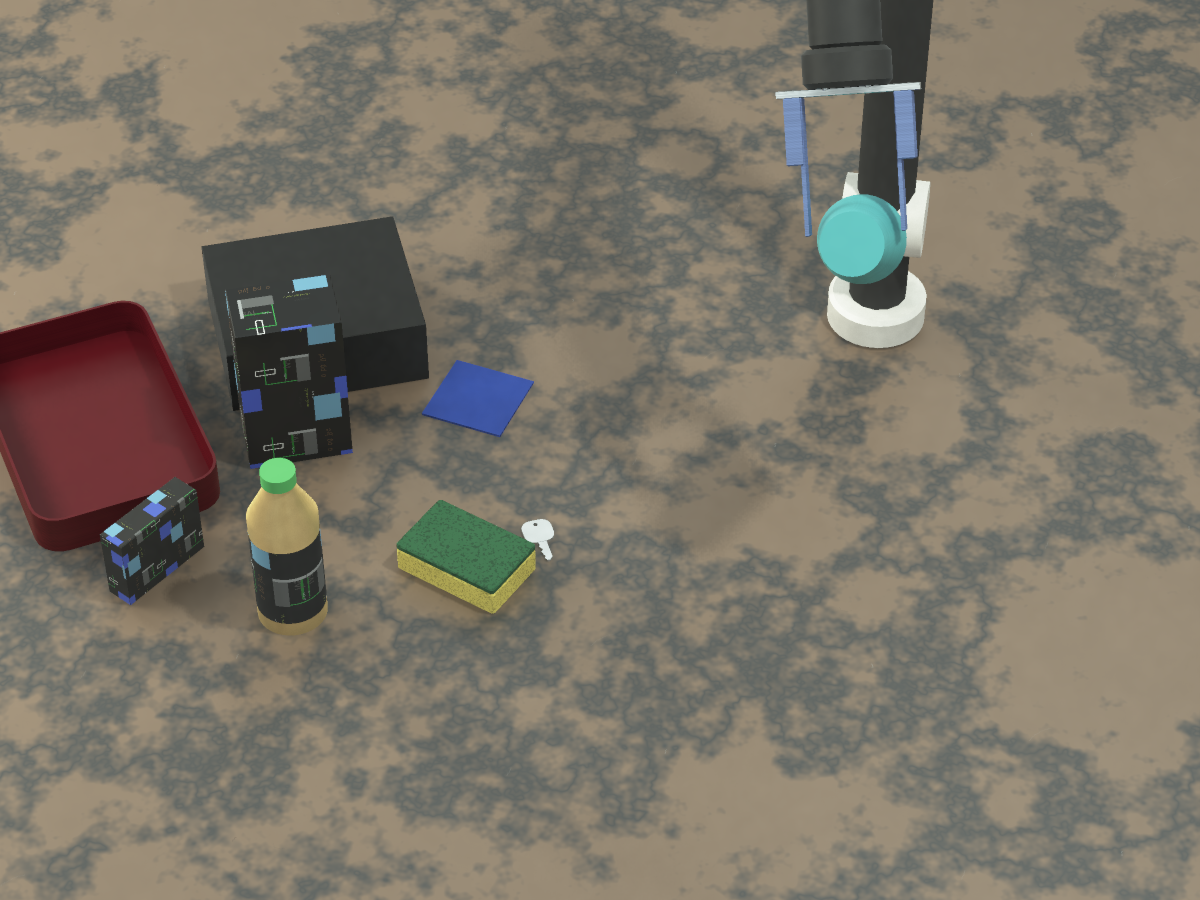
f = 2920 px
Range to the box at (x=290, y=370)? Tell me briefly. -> 260 cm, roughly.
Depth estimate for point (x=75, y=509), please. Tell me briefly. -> 263 cm, roughly.
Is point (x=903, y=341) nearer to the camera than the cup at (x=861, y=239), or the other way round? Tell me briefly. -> Going with the cup at (x=861, y=239).
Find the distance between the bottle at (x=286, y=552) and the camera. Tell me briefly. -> It's about 245 cm away.
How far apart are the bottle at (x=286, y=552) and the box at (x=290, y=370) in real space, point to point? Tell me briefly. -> 21 cm
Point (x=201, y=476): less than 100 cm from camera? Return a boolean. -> False
